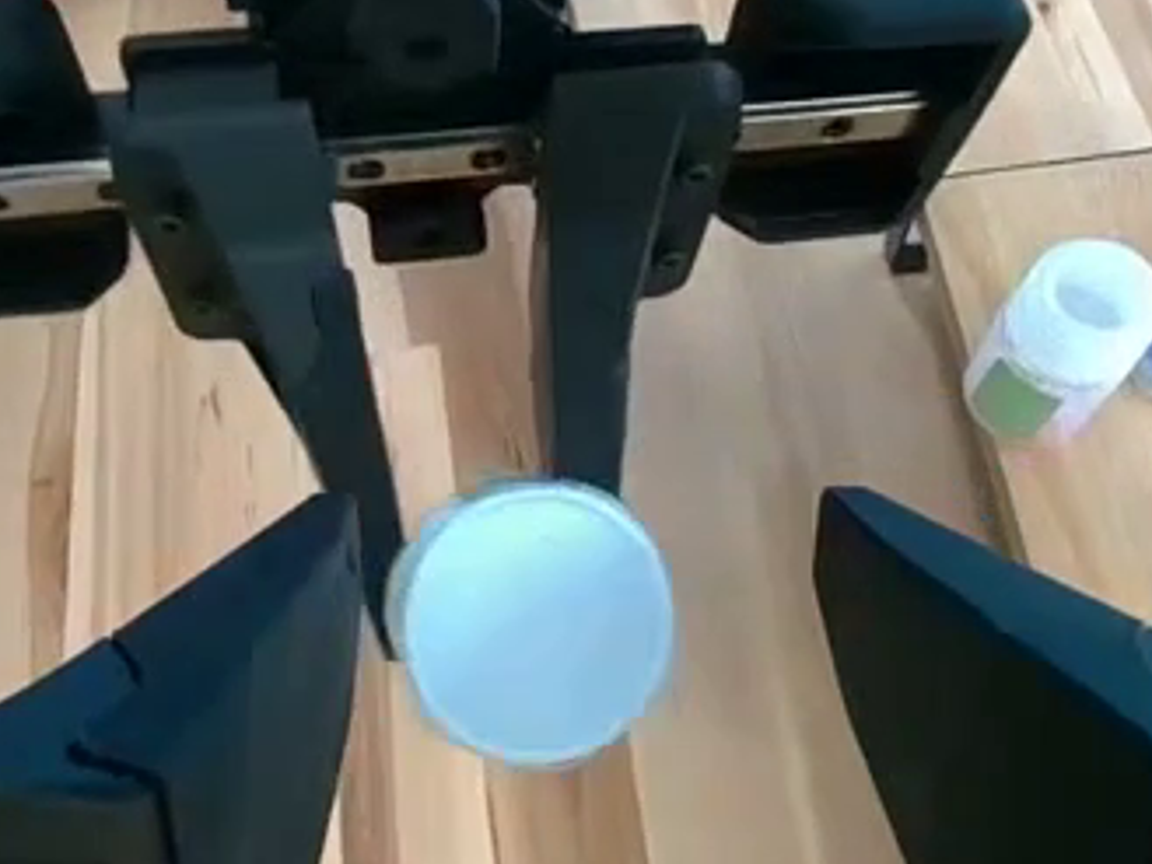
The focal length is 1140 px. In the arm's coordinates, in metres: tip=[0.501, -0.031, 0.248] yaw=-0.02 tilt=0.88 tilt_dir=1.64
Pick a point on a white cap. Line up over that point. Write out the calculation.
White cap: pixel (526, 613)
Going straight down, the gripper lands at: (614, 570)
Error right in the picture ≈ -0.009 m
Error up in the picture ≈ -0.004 m
Picture right, in the arm's axes = (cos(yaw), sin(yaw)) = (cos(-0.02), sin(-0.02)) = (1.000, -0.020)
Picture up, in the arm's axes = (-sin(yaw), cos(yaw)) = (0.020, 1.000)
Move = error right · picture right + error up · picture up = -0.009 · (1.000, -0.020) + (-0.004) · (0.020, 1.000) = (-0.009, -0.004) m
Goal = tip + move = (0.501, -0.031) + (-0.009, -0.004) = (0.492, -0.035) m
Distance to move = √((-0.009)² + (-0.004)²) = 0.010 m
Lined up to begin with (within 0.02 m)? 0.010 < 0.02, so yes
